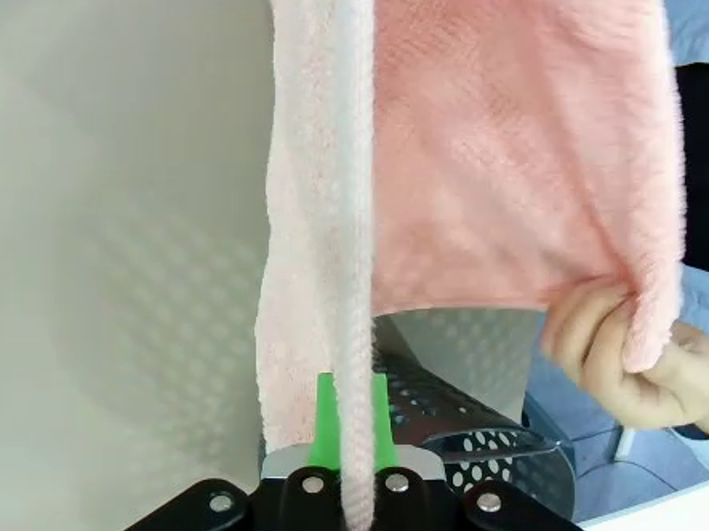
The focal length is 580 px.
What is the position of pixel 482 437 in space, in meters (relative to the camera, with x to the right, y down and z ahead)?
(0.075, 0.101, 0.324)

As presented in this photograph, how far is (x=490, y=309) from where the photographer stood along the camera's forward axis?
55.4 cm

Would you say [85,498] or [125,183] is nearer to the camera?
[125,183]

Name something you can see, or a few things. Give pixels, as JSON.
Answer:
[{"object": "towel", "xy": [493, 98]}]

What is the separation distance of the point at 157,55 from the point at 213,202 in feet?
0.423

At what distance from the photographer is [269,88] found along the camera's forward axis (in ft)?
1.475

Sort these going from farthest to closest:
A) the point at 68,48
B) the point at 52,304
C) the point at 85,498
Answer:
1. the point at 85,498
2. the point at 52,304
3. the point at 68,48

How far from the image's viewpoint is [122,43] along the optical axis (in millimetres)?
409

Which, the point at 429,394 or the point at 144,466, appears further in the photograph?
the point at 144,466

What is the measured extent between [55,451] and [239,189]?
296 millimetres

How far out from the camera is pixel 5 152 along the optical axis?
1.312 ft

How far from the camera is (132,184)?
437 millimetres

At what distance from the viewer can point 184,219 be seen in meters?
0.455

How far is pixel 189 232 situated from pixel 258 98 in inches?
4.85

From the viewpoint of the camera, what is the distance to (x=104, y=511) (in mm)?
488

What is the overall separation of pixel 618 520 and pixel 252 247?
0.670m

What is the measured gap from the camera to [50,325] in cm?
44.0

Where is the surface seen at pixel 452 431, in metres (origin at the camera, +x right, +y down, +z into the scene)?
(0.057, 0.096, 0.321)
